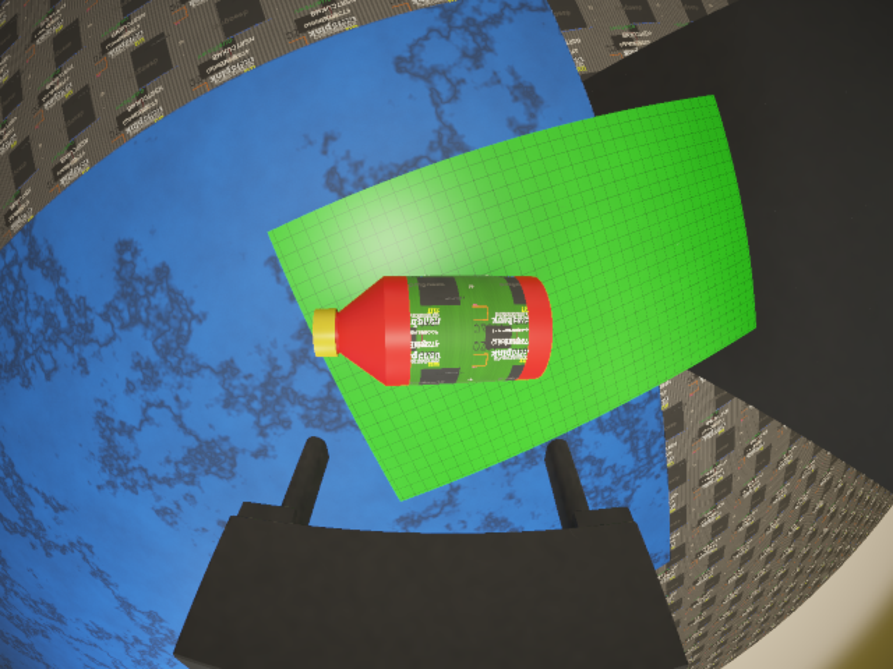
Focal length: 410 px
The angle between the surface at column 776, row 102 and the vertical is 0°.
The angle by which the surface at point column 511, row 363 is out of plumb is 67°.
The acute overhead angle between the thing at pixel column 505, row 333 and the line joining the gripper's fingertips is 1°.
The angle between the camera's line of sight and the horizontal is 72°.
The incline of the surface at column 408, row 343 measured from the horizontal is 3°.
